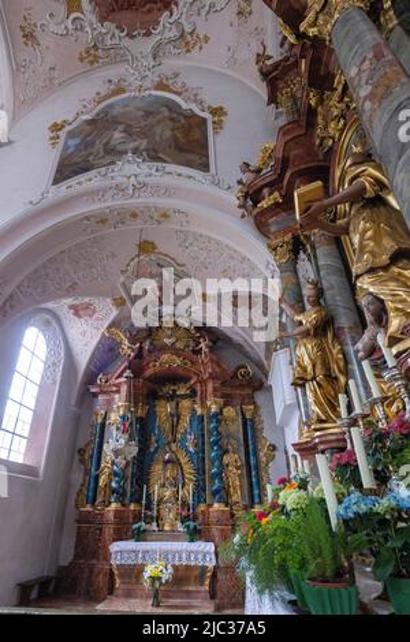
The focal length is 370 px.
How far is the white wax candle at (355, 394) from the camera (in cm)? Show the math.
Edges: (350, 378), (359, 414)
Real span ≈ 20.7 cm
Apparent span = √((359 − 350)² + (414 − 378)²) = 37 px
Distance from the camera = focal length × real span ÷ apparent span = 370 × 20.7 ÷ 37 = 207.0 cm
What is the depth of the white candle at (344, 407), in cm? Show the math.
Edges: (343, 393), (344, 418)
Real span ≈ 14.9 cm
Apparent span = √((344 − 343)² + (418 − 393)²) = 25 px
Distance from the camera = focal length × real span ÷ apparent span = 370 × 14.9 ÷ 25 = 220.5 cm
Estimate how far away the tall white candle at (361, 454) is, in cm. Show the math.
Edges: (353, 426), (370, 489)
Real span ≈ 29.4 cm
Apparent span = √((370 − 353)² + (489 − 426)²) = 65 px
Distance from the camera = focal length × real span ÷ apparent span = 370 × 29.4 ÷ 65 = 167.4 cm
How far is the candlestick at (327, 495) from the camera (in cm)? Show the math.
Edges: (319, 452), (337, 526)
Real span ≈ 31.6 cm
Apparent span = √((337 − 319)² + (526 − 452)²) = 76 px
Distance from the camera = focal length × real span ÷ apparent span = 370 × 31.6 ÷ 76 = 153.8 cm
